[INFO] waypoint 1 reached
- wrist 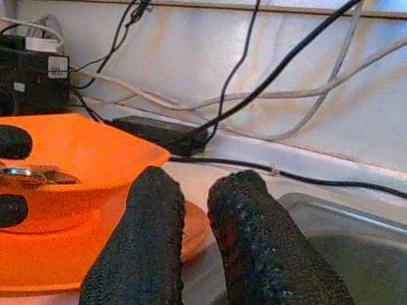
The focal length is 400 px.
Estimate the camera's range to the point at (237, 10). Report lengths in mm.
About 527 millimeters from the camera.
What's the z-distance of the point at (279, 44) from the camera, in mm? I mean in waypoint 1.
Roughly 502 millimeters from the viewpoint.
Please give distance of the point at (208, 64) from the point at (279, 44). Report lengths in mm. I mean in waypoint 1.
105 millimeters or so.
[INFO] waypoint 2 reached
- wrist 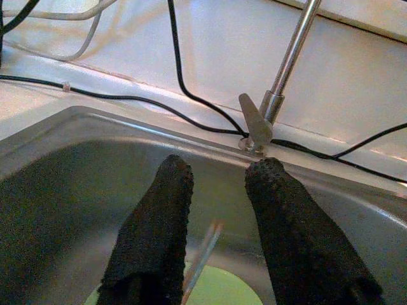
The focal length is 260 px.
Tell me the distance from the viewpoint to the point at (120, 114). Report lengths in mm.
Looks like 369 millimeters.
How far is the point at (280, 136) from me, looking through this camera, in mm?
Close to 430 millimeters.
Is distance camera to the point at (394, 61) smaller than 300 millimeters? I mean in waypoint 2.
No
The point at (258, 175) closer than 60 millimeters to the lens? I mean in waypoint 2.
No
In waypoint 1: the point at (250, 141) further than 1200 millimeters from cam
No
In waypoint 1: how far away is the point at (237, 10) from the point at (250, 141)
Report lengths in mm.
About 174 millimeters, straight-line.
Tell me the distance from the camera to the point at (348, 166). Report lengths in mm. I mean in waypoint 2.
Somewhere near 431 millimeters.
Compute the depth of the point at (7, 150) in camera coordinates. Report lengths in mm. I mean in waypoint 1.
172 millimeters from the camera.
